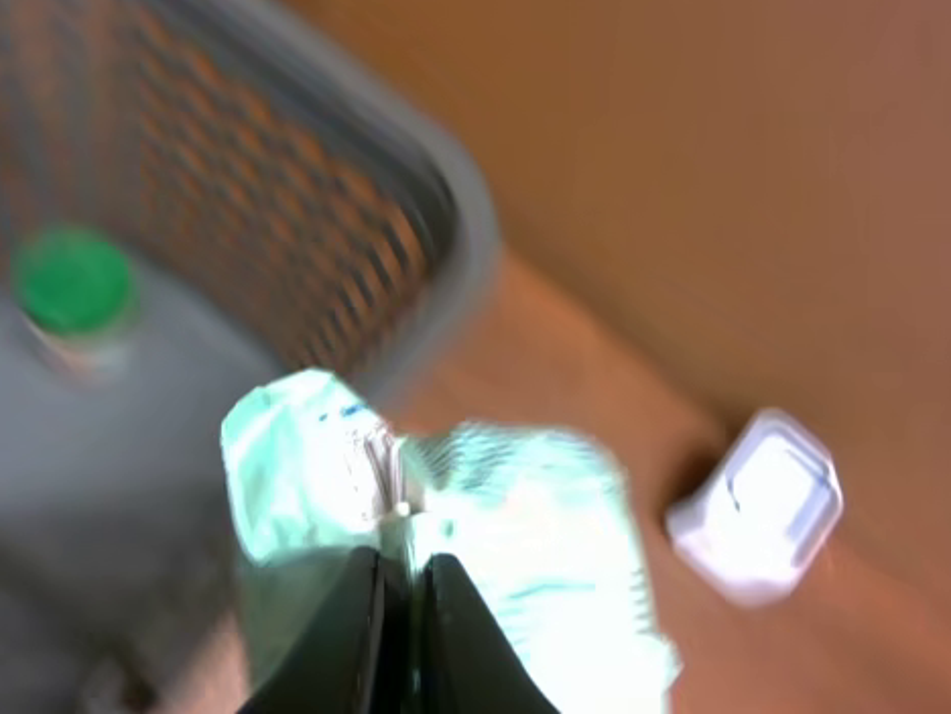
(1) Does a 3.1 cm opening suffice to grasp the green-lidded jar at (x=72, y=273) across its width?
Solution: No.
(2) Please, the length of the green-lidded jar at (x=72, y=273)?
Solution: Around 10.7 cm.
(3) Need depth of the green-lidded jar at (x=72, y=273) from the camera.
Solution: Around 40.8 cm.
